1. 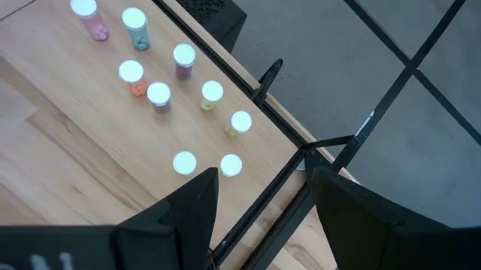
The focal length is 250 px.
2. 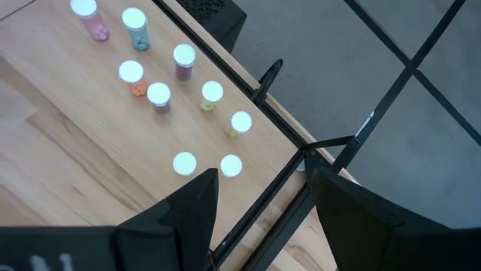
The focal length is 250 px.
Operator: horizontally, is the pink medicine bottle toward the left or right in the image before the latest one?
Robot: left
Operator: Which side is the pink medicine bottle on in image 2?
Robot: left
